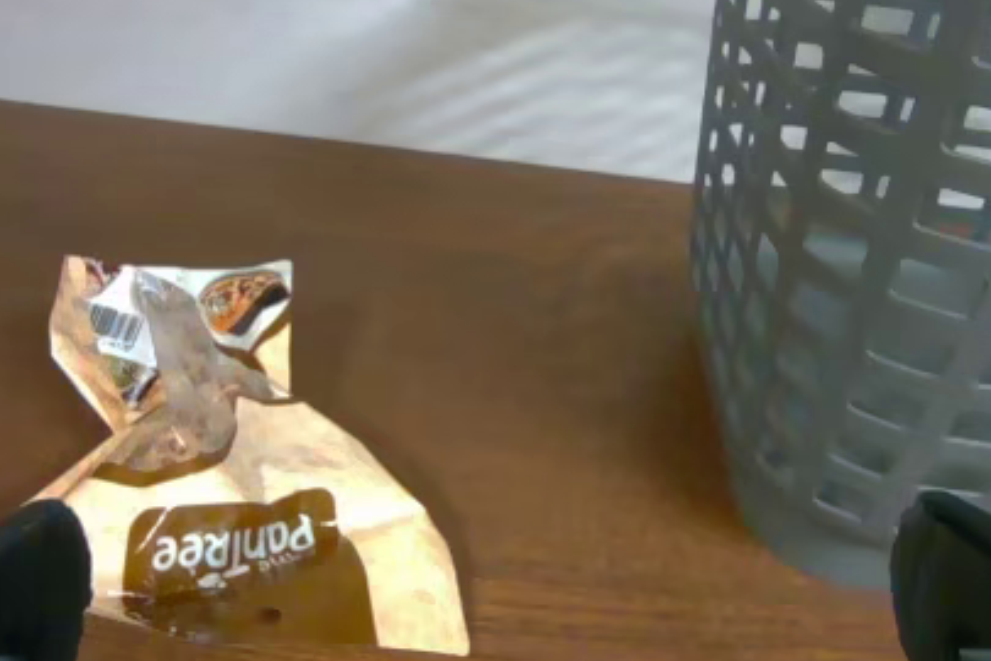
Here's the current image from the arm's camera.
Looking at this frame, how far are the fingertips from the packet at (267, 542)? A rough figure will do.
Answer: 181 millimetres
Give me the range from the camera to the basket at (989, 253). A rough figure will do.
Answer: 206 millimetres
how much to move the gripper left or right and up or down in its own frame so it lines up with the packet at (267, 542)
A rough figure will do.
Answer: 76 millimetres to the left, 117 millimetres down
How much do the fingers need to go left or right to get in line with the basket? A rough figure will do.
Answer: 126 millimetres to the right
